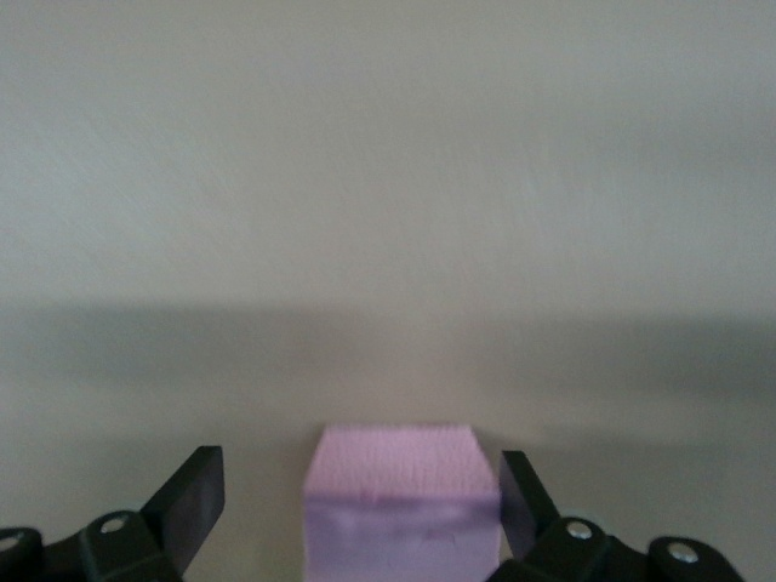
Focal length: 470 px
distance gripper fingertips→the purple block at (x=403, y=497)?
22 millimeters
